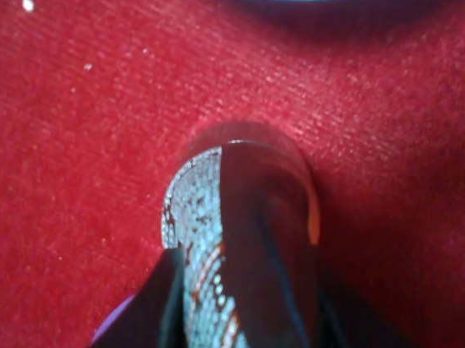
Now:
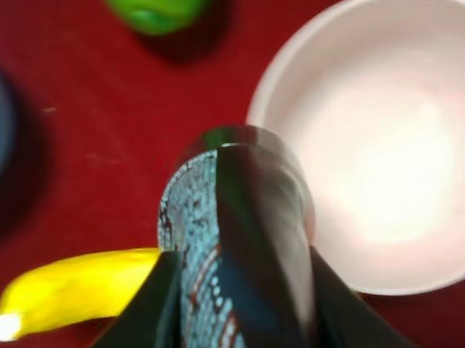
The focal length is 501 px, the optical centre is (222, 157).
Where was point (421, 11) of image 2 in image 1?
out of view
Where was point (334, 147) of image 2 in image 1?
out of view
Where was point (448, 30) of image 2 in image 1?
out of view
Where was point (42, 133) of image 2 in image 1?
out of view
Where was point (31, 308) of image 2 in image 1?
out of view
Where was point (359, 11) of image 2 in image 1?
out of view
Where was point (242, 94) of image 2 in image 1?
out of view
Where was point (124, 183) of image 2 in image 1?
out of view
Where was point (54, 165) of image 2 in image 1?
out of view
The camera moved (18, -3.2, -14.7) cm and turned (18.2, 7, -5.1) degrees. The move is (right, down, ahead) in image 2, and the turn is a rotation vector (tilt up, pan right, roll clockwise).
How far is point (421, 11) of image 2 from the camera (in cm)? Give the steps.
Match in image 1: out of view, so can't triangulate
Depth ~ 26.0 cm
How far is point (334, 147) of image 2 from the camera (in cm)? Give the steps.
Match in image 1: out of view, so can't triangulate
Depth ~ 31.1 cm
